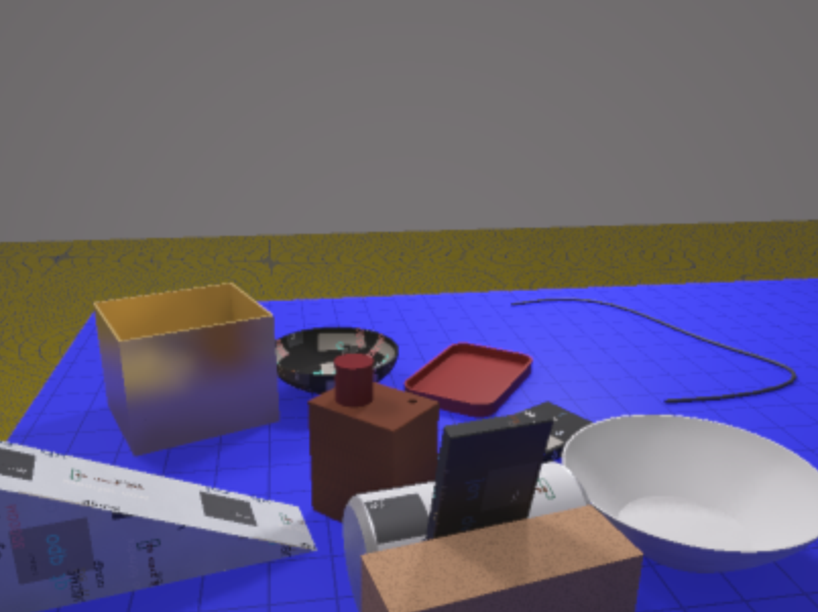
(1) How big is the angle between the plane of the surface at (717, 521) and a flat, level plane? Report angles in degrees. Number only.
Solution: 1
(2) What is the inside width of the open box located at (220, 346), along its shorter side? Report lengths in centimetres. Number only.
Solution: 9
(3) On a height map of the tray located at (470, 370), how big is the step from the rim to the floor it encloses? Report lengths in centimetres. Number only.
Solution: 1
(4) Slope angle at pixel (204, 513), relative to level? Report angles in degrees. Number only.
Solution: 26
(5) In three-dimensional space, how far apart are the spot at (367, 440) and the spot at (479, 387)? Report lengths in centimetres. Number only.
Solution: 24
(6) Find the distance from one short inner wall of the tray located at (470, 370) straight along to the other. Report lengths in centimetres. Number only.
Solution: 12
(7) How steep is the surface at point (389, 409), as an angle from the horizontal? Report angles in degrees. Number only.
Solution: 0
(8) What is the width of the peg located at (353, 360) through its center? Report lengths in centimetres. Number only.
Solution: 2
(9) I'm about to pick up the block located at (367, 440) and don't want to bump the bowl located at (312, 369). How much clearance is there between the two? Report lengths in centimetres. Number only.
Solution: 10
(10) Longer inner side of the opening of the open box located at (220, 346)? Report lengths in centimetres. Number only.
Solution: 11
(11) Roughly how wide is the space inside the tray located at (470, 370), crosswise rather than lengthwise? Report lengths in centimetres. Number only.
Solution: 8
